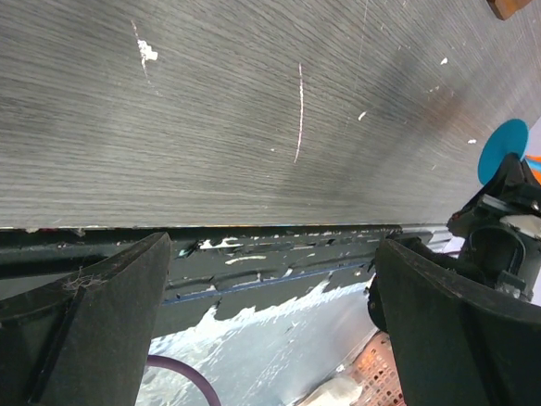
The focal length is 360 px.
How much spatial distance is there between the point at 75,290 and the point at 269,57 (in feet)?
0.529

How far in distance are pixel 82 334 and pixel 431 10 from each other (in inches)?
11.93

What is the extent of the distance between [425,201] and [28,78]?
526 mm

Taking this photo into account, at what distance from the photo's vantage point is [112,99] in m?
0.163

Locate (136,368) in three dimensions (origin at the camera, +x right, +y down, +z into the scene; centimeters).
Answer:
(-4.3, 5.3, 11.6)

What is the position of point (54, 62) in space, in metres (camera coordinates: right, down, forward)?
(-0.084, -0.055, 0.140)

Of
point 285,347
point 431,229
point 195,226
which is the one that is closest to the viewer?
point 195,226

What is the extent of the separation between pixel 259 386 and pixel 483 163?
1.483 ft

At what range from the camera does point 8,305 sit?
7.5cm

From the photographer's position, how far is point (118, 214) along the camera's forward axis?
20.4 centimetres

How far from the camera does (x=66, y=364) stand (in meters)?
0.077

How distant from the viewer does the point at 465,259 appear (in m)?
0.286

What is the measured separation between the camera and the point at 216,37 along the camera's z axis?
17.6 cm

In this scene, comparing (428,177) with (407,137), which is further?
(428,177)

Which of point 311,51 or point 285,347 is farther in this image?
point 285,347

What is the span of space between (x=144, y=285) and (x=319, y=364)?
2.340 ft

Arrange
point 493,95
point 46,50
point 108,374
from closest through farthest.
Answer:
point 108,374, point 46,50, point 493,95

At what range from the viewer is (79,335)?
82 mm

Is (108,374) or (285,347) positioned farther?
(285,347)

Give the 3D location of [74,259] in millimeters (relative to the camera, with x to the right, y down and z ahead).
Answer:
(-108, 31, 200)

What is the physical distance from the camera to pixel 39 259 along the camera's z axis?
188 mm

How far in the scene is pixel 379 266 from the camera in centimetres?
14.3

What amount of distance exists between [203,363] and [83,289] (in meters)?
0.337
